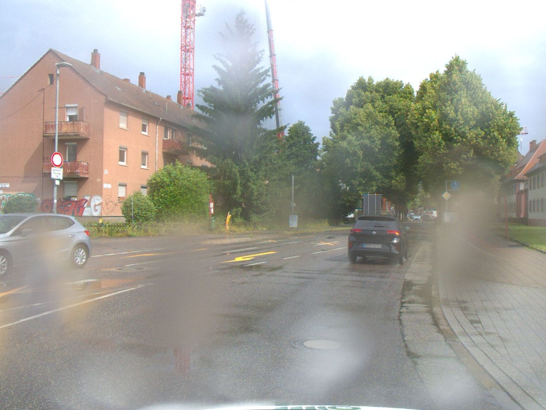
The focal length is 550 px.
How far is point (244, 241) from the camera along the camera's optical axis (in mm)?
29612

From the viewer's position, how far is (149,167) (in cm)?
4798

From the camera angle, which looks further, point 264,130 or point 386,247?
point 264,130

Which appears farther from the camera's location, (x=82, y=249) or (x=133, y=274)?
(x=82, y=249)

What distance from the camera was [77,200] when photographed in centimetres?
4204

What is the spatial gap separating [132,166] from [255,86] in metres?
12.5

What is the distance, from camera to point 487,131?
3302cm

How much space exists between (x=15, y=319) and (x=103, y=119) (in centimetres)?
3585

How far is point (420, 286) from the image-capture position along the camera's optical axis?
53.5 feet

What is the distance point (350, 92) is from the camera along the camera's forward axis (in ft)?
226

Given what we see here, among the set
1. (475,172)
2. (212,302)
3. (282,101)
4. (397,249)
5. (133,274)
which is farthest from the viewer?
(282,101)

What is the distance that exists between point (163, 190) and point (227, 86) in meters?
10.4

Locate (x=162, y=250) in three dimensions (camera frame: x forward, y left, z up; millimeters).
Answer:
(22213, 4435, -1749)

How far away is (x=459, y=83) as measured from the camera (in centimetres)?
3561

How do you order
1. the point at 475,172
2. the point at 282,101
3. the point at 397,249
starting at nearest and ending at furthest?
1. the point at 397,249
2. the point at 475,172
3. the point at 282,101

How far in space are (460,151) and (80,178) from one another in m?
26.8

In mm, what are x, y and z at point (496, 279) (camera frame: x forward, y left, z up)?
(13673, -5607, -1772)

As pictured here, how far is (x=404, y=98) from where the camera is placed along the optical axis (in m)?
69.5

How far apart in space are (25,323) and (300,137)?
212 feet

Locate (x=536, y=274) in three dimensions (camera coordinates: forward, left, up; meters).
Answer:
(14.40, -6.96, -1.76)

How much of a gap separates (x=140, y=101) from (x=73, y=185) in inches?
432

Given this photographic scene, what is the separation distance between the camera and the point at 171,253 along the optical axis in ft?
67.3

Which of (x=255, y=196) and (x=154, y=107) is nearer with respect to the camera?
(x=255, y=196)
